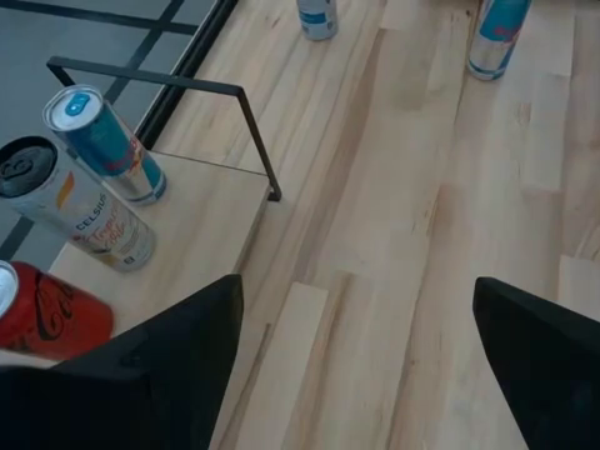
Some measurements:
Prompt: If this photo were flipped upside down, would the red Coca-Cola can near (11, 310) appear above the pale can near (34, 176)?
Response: Yes.

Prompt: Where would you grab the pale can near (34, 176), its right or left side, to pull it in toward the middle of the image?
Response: Right.

